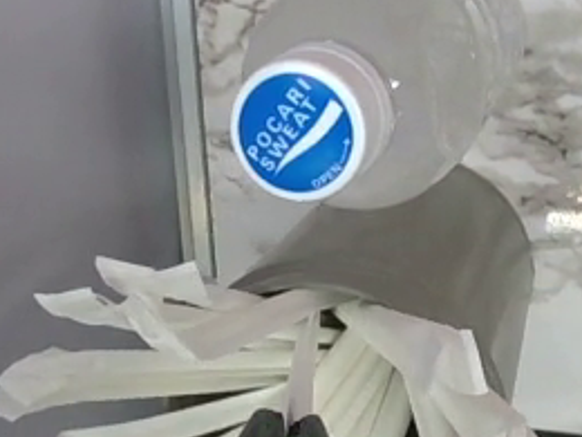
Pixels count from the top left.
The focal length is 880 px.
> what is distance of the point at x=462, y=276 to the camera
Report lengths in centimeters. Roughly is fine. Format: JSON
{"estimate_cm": 30}
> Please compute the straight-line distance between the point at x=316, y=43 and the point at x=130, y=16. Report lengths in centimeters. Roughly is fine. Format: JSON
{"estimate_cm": 23}
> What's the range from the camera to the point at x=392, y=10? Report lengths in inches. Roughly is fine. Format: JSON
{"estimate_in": 8}
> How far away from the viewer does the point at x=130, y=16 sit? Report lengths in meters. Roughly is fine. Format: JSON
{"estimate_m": 0.41}
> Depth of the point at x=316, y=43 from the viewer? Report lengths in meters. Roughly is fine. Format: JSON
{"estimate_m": 0.19}
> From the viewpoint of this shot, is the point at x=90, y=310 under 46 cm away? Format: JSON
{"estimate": true}
